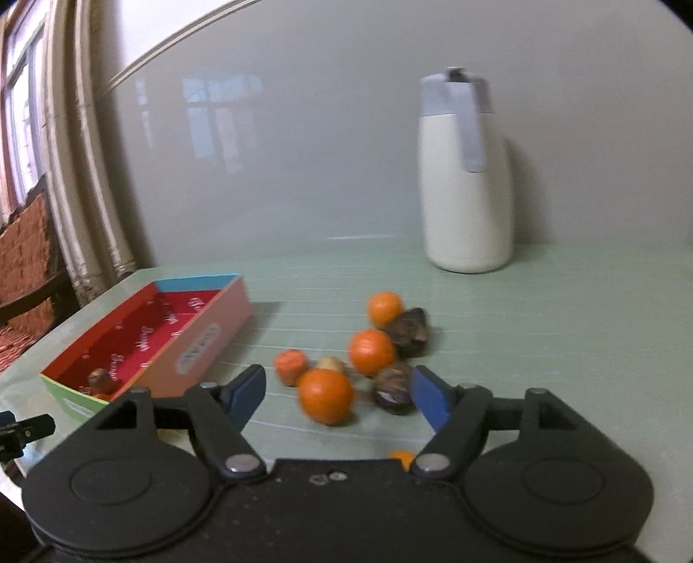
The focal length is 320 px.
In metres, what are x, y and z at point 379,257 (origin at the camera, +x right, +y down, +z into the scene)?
(0.064, -0.062, 0.518)

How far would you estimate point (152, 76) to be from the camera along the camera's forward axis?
0.530m

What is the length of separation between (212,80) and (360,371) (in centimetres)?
62.1

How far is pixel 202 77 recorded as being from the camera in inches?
19.95

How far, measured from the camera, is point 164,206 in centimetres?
68.1

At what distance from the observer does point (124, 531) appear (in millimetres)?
32

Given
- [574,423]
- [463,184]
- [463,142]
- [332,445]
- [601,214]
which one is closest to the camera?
[574,423]

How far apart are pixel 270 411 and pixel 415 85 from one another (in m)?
0.494

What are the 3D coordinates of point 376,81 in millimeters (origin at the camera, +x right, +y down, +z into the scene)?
(59, -347, 435)

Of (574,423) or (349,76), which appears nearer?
(574,423)

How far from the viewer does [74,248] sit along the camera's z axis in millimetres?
638

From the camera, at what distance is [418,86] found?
42.0 cm

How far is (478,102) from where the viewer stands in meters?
0.310

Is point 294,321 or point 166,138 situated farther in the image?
point 166,138

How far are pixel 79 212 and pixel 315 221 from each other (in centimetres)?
65.1

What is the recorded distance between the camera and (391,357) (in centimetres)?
25.3

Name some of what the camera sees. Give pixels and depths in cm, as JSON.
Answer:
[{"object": "green checked tabletop", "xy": [541, 312], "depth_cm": 30.0}, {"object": "bright box", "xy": [203, 342], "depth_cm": 30.6}, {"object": "white jug", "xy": [465, 182], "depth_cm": 35.2}]

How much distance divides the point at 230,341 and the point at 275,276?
7.18 inches
